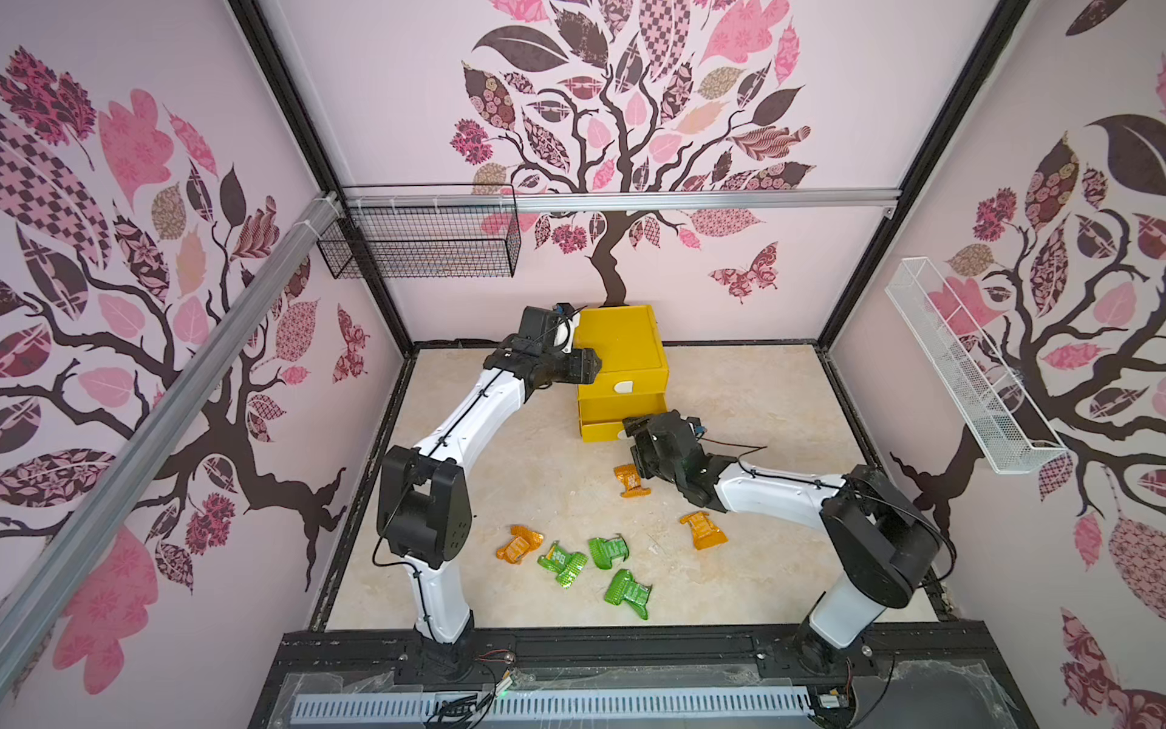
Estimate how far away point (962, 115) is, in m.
0.806
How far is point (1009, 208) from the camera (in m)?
0.720
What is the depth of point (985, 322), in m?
0.765
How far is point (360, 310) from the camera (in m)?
1.071
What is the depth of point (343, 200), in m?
0.922
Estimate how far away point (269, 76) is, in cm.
74.5
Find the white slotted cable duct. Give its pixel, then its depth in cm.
(786, 701), 71.6 cm
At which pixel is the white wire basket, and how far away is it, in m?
(990, 404), 0.762 m
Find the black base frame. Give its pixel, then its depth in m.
(917, 677), 0.732 m
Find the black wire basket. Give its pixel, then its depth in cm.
(376, 232), 107.0 cm
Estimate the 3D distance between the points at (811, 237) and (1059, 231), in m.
0.445
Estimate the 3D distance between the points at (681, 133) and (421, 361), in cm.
85.1
